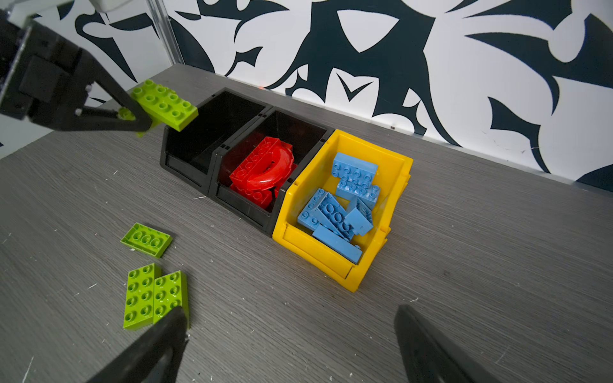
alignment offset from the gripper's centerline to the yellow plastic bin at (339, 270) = Right: 5.7 cm, down: 10.3 cm.
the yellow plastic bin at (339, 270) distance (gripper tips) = 17.2 cm.
